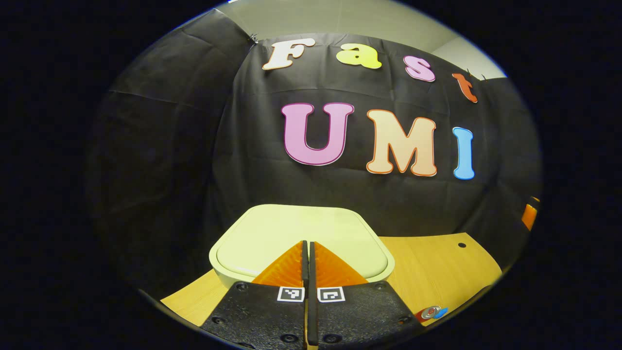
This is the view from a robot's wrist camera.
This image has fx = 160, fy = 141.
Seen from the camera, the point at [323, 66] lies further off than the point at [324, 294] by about 49.9 cm.
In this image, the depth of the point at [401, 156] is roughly 56.3 cm.
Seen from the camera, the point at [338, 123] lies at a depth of 59.6 cm.
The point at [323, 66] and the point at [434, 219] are 99.5 cm apart.
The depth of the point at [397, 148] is 56.1 cm.
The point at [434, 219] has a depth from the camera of 55.1 cm.
